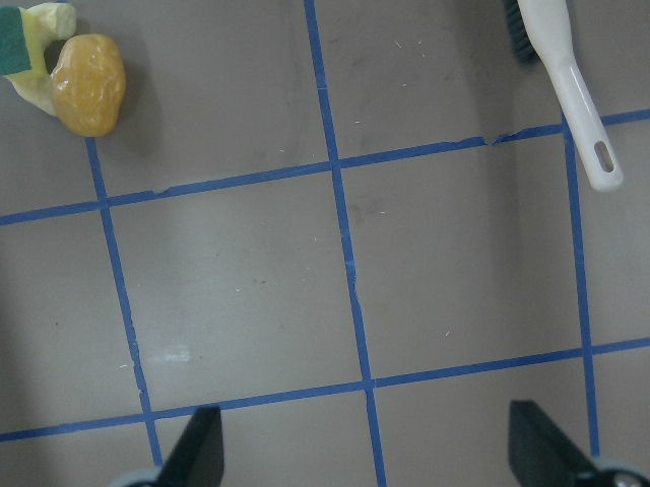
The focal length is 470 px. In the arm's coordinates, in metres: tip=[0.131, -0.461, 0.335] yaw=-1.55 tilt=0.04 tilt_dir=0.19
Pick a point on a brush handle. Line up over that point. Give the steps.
Brush handle: pixel (575, 90)
Where the gripper would land: (343, 280)
Offset right in the picture ≈ 0.203 m
Offset up in the picture ≈ 0.172 m
Picture right, in the arm's axes = (cos(yaw), sin(yaw)) = (cos(-1.55), sin(-1.55)) = (0.021, -1.000)
Picture up, in the arm's axes = (-sin(yaw), cos(yaw)) = (1.000, 0.021)
Move = offset right * picture right + offset up * picture up = 0.203 * (0.021, -1.000) + 0.172 * (1.000, 0.021) = (0.176, -0.199) m
New position = tip + move = (0.131, -0.461) + (0.176, -0.199) = (0.307, -0.660) m
Distance to move = sqrt(0.176^2 + (-0.199)^2) = 0.266 m
Lined up before moving (within 0.02 m)? 0.266 >= 0.02, so no
